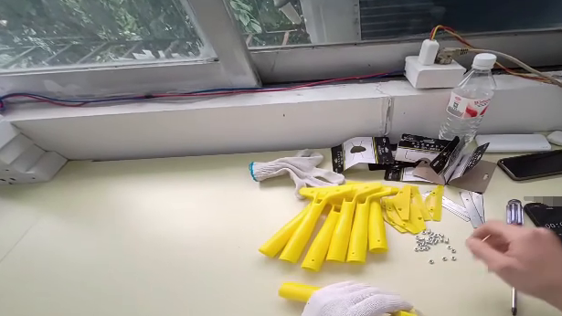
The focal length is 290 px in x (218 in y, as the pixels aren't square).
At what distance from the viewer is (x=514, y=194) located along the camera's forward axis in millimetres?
418

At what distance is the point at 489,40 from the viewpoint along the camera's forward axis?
0.59 meters

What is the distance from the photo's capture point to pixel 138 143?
2.355 ft

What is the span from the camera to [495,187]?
0.45m

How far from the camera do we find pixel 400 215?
44.0 cm

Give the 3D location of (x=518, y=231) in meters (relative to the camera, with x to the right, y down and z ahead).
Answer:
(0.245, 0.095, 0.242)

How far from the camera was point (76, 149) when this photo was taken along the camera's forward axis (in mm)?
753

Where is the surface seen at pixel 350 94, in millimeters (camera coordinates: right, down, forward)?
(135, -158, 576)

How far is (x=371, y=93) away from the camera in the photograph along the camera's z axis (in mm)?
562

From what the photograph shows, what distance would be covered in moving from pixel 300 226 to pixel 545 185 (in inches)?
17.55

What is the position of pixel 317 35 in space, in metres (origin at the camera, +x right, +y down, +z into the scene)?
(0.096, -0.372, 0.769)

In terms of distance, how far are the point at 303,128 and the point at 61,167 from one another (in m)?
0.55

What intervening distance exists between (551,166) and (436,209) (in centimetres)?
58.6

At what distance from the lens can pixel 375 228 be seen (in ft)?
1.35

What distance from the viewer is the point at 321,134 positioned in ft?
2.04
